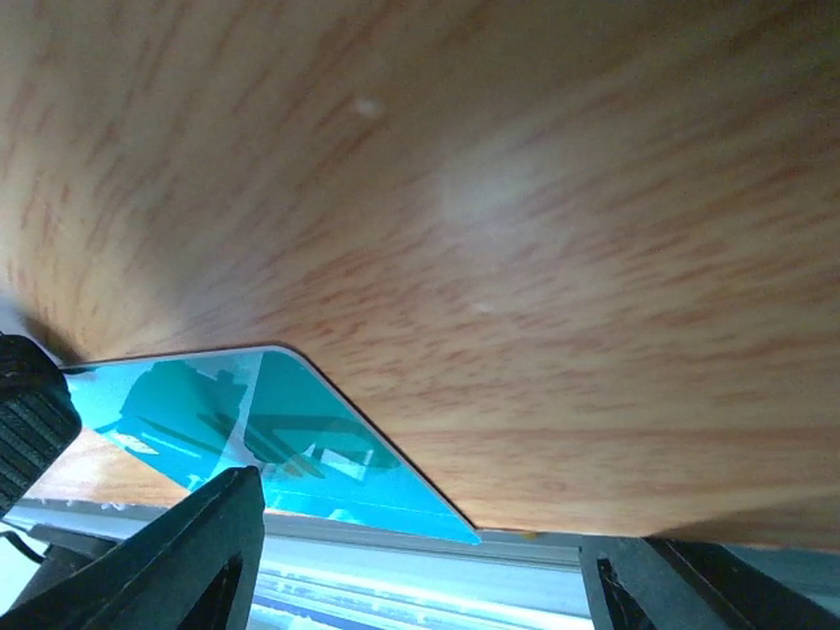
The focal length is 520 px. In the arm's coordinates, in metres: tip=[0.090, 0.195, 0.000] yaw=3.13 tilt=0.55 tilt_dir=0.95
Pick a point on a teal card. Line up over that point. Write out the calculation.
Teal card: pixel (302, 453)
Spot straight below the gripper: (419, 494)
Error right in the picture ~ -0.017 m
Error up in the picture ~ 0.018 m
Picture right, in the arm's axes = (cos(yaw), sin(yaw)) = (cos(3.13), sin(3.13)) = (-1.000, 0.012)
Picture up, in the arm's axes = (-sin(yaw), cos(yaw)) = (-0.012, -1.000)
Move = error right * picture right + error up * picture up = -0.017 * (-1.000, 0.012) + 0.018 * (-0.012, -1.000) = (0.017, -0.018) m
New position = tip + move = (0.090, 0.195) + (0.017, -0.018) = (0.107, 0.177) m
Length of the move = sqrt(0.017**2 + (-0.018)**2) = 0.025 m
Lined up already (within 0.02 m)? 0.025 >= 0.02, so no
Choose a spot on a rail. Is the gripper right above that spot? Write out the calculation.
Rail: pixel (394, 571)
Spot straight below the gripper: (419, 494)
Error right in the picture ~ -0.006 m
Error up in the picture ~ -0.059 m
Picture right, in the arm's axes = (cos(yaw), sin(yaw)) = (cos(3.13), sin(3.13)) = (-1.000, 0.012)
Picture up, in the arm's axes = (-sin(yaw), cos(yaw)) = (-0.012, -1.000)
Move = error right * picture right + error up * picture up = -0.006 * (-1.000, 0.012) + (-0.059) * (-0.012, -1.000) = (0.007, 0.059) m
New position = tip + move = (0.090, 0.195) + (0.007, 0.059) = (0.097, 0.254) m
Length of the move = sqrt(0.007**2 + 0.059**2) = 0.059 m
Lined up (within 0.02 m)? 0.059 >= 0.02, so no
